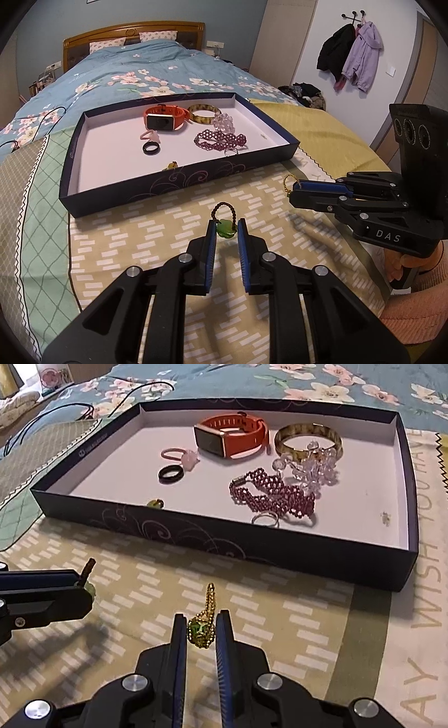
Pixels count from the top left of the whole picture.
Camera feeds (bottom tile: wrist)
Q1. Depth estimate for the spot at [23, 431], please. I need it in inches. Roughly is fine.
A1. Around 33 inches.

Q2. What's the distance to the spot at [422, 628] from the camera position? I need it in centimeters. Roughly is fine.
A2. Around 14 centimeters.

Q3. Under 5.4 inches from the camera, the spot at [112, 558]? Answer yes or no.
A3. No.

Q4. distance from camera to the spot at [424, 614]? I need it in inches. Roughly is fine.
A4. Around 6 inches.

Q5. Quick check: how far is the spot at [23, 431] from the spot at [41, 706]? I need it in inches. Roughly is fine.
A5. Around 42 inches.

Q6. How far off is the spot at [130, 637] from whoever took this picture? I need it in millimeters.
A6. Around 162 millimeters.

